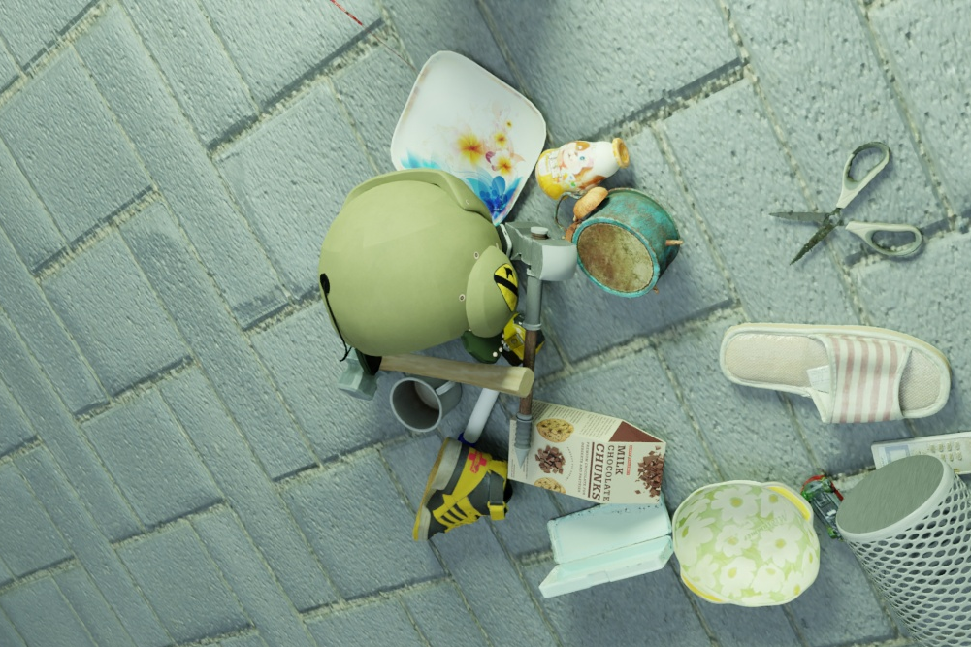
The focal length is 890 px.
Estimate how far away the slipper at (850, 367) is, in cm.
104.5
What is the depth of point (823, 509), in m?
1.10
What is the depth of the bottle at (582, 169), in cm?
106.1
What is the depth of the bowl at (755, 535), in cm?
116.7
